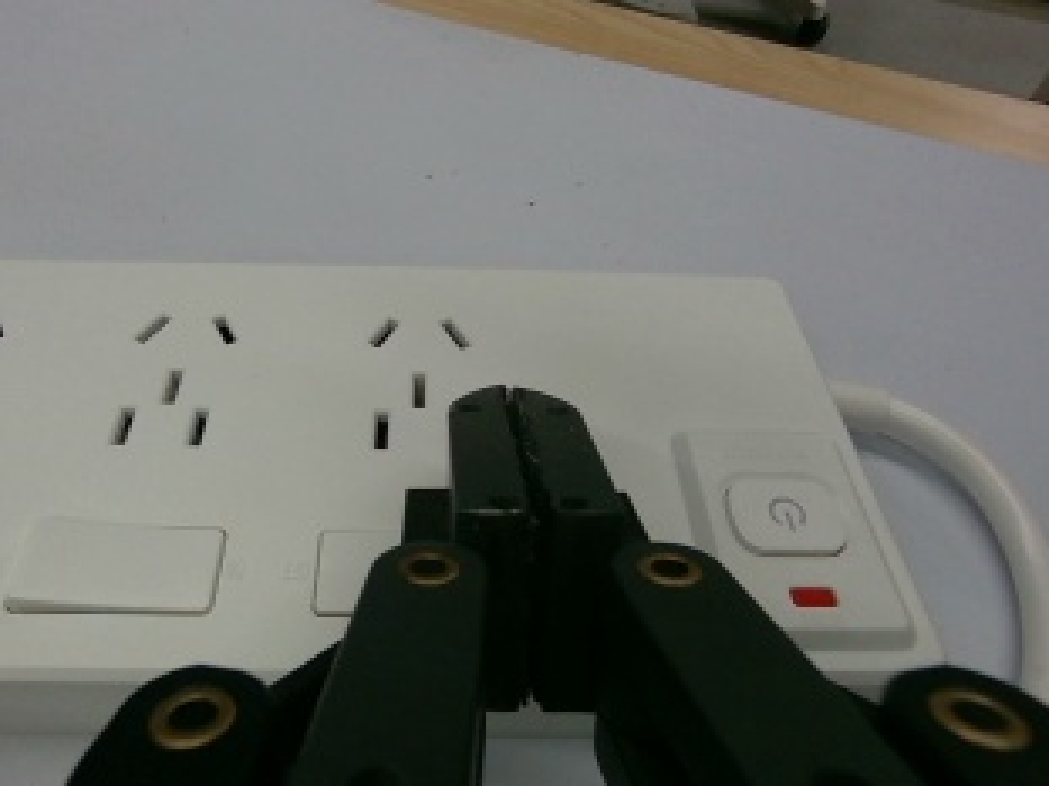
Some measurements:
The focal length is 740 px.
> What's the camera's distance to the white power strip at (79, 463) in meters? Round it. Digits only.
0.12
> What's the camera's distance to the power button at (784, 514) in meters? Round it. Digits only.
0.11
